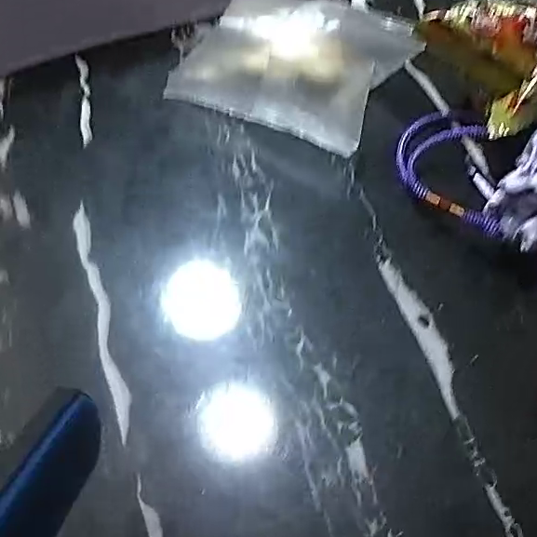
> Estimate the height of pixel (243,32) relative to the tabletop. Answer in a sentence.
Measured up from the tabletop, pixel (243,32) is at 1.2 inches.
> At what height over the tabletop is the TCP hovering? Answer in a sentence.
The tool tip's height over the tabletop is 1.3 inches.
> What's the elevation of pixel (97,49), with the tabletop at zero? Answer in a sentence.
Pixel (97,49) is 0.0 inches above the tabletop.
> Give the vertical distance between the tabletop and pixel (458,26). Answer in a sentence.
Pixel (458,26) is 1.7 inches above the tabletop.
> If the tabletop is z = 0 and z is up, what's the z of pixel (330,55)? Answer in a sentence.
Measured up from the tabletop, pixel (330,55) is at 1.0 inches.
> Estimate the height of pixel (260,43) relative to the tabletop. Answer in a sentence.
Measured up from the tabletop, pixel (260,43) is at 1.2 inches.
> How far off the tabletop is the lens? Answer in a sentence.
The lens's height over the tabletop is 6.2 inches.
